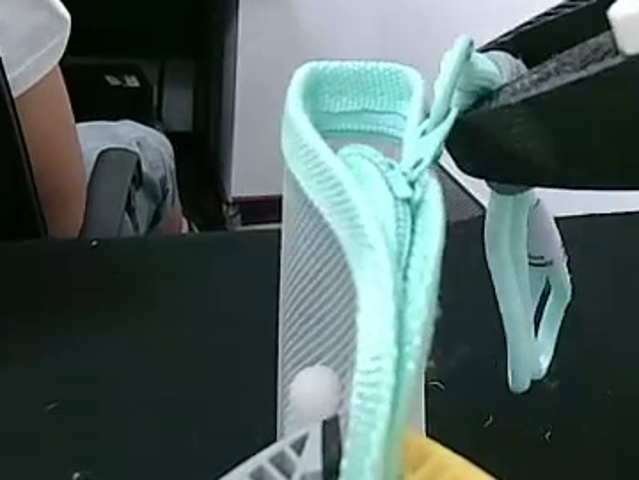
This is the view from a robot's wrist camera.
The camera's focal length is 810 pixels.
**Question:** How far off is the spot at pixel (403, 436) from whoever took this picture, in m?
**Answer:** Roughly 0.118 m from the viewpoint.

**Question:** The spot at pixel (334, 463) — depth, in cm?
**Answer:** 11.9 cm.

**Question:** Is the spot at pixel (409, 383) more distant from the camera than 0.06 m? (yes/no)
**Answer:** Yes.

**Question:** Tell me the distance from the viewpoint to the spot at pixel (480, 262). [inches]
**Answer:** 20.6 in from the camera.

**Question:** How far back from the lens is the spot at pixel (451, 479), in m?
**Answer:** 0.112 m from the camera.

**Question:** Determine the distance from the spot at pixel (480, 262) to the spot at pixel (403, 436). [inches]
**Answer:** My estimate is 16.4 in.

